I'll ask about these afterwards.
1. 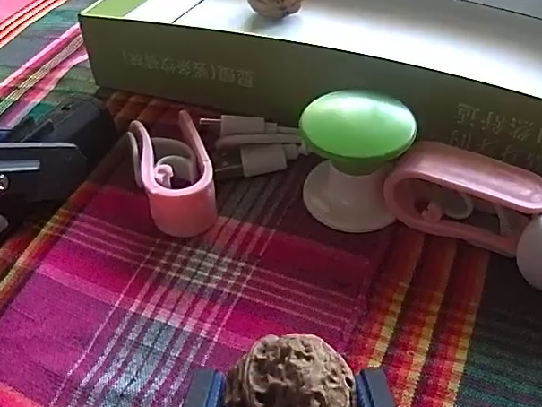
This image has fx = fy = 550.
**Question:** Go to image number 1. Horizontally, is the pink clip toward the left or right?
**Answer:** Right.

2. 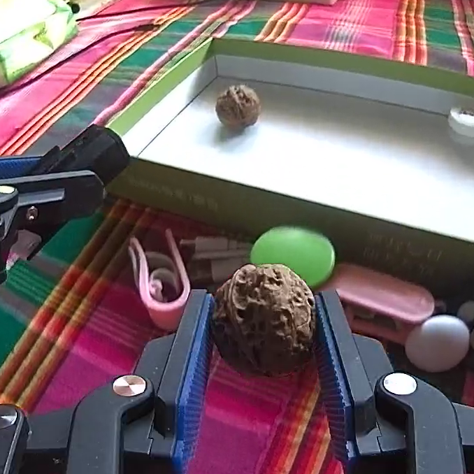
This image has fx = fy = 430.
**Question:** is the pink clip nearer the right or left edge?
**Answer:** Left.

